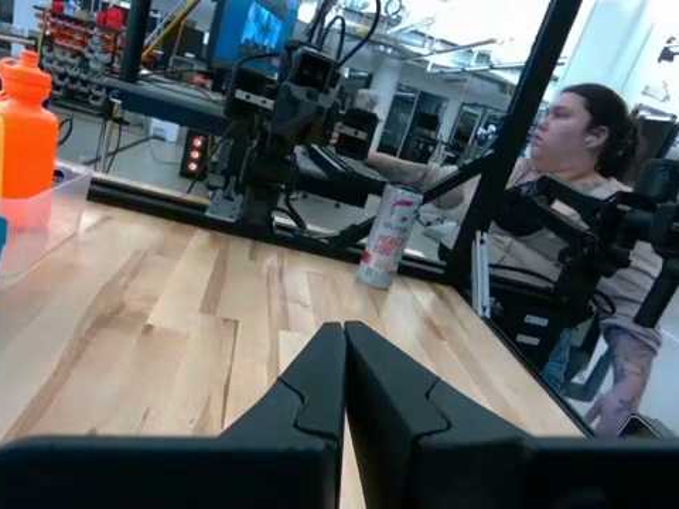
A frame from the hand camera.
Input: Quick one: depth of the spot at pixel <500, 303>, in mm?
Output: 846
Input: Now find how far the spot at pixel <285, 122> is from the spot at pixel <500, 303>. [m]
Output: 0.528
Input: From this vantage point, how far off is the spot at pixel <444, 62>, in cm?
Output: 420.9
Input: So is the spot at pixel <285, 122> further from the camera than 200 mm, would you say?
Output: yes
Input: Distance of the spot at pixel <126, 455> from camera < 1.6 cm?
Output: no
